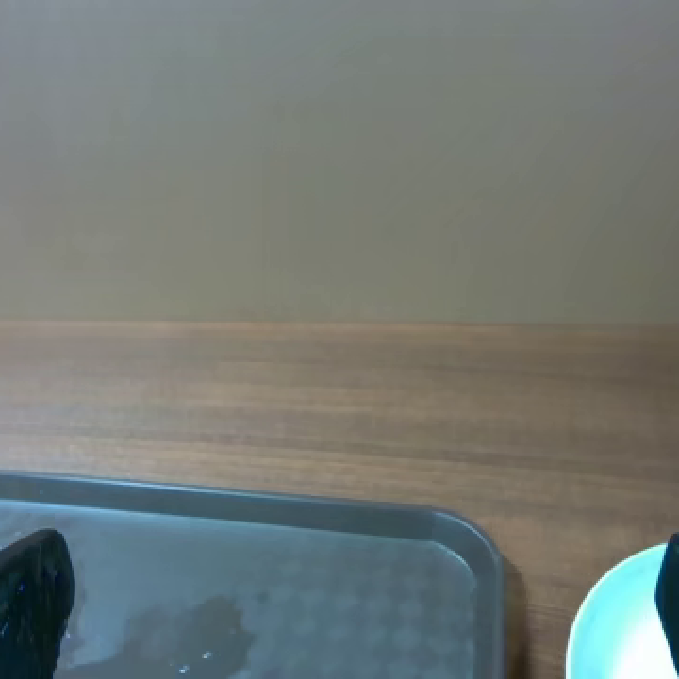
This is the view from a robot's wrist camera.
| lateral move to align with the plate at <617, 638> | 4.4 inches to the right |
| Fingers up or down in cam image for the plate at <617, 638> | down |
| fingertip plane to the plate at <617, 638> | 4.8 inches |
